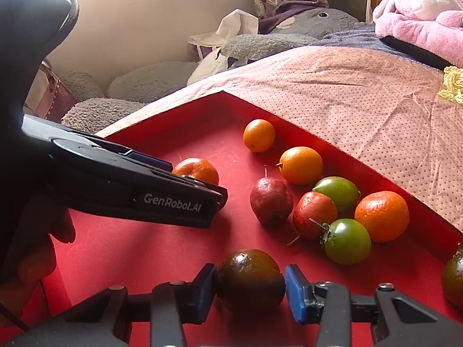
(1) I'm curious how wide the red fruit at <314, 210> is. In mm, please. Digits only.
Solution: 32
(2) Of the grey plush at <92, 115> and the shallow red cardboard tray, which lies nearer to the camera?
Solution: shallow red cardboard tray
